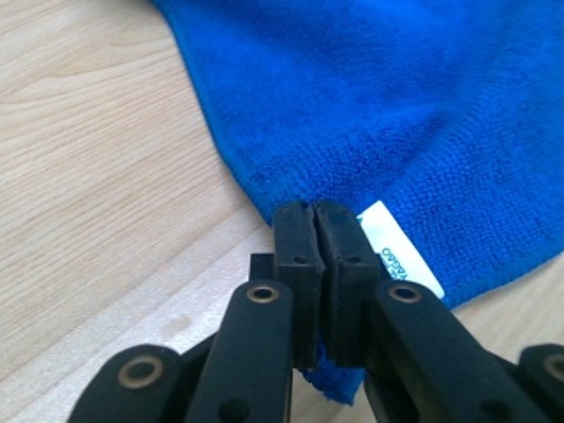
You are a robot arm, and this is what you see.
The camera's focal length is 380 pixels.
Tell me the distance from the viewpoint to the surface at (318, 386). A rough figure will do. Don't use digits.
four inches
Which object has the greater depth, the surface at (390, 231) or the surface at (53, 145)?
the surface at (53, 145)
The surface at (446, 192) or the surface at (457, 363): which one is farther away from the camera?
the surface at (446, 192)
